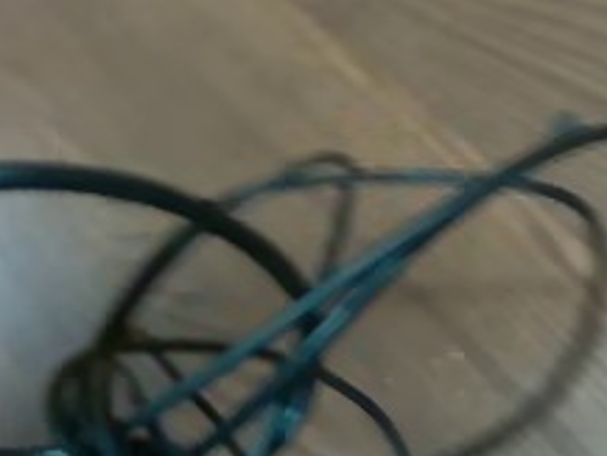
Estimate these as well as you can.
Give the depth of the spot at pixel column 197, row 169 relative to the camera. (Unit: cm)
About 58.5 cm from the camera.
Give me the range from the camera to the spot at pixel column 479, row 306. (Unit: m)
The camera is 0.461 m from the spot at pixel column 479, row 306.
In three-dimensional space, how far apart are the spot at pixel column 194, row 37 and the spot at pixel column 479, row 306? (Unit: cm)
It comes to 28.4 cm.
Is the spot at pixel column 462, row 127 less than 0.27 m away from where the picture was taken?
nope
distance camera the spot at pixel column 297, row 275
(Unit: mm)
Close to 504 mm.
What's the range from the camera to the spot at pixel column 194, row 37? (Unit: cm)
62.6 cm, roughly.
